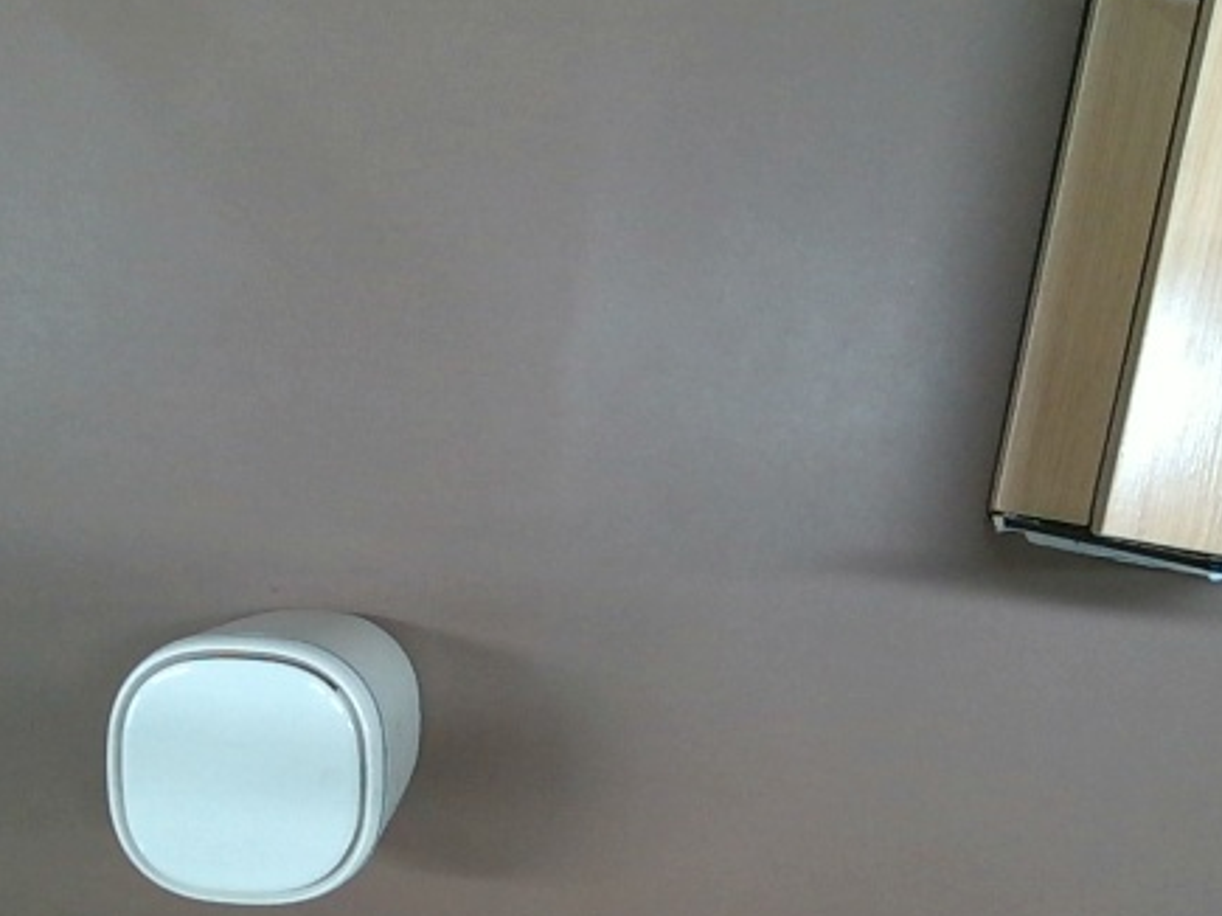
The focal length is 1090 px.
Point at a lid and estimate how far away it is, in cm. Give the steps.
Location: (240, 751)
Endpoints: (113, 776), (366, 776)
Span in pixels = 366 − 113 = 253 px
Real span ≈ 12.2 cm
Depth = focal length × real span ÷ span in pixels = 1090 × 12.2 ÷ 253 = 52.6 cm
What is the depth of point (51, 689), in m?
0.641
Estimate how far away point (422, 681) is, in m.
0.640
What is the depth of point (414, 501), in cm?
62.5
